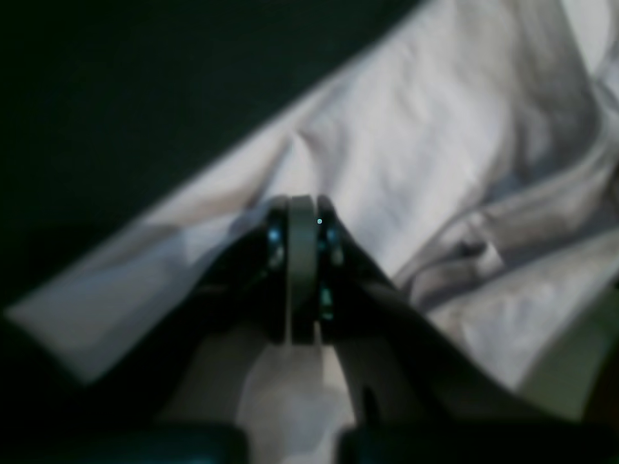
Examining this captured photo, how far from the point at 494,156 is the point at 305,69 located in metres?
0.083

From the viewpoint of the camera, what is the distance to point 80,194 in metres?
0.095

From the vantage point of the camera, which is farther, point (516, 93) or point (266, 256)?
point (516, 93)

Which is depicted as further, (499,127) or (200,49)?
(499,127)

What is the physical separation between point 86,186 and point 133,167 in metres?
0.013

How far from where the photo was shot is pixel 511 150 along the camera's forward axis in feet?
0.479

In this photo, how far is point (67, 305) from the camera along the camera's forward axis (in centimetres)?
10.0

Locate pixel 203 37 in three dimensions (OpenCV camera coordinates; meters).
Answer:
(-0.030, -0.055, 0.098)

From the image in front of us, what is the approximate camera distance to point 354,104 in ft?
0.396

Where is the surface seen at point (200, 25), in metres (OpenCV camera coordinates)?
(-0.031, -0.058, 0.097)

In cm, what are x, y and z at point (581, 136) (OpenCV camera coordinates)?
(11.2, -4.0, 14.8)

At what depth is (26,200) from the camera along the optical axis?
90mm

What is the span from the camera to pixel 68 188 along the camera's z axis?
9.4 centimetres

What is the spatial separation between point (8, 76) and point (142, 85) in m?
0.031

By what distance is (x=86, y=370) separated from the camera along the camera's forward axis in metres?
0.105

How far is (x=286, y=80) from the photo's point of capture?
11.1 centimetres

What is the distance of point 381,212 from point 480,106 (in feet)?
0.193

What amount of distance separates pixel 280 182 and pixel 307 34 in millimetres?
47

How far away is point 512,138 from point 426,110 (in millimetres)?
43

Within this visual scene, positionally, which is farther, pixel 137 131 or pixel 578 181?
pixel 578 181

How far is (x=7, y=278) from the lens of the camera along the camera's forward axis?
9.3cm
